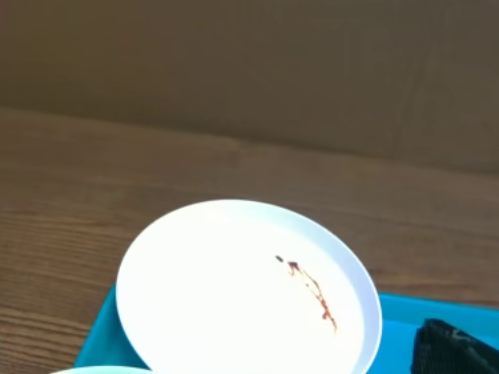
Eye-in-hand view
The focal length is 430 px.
### How far must I translate sideways so my jaws align with the white plate seen at (234,329)?
Maybe 2.1cm right.

### The white plate seen at (234,329): still ahead of the fingertips after they advance 9cm in the direction they face?
yes

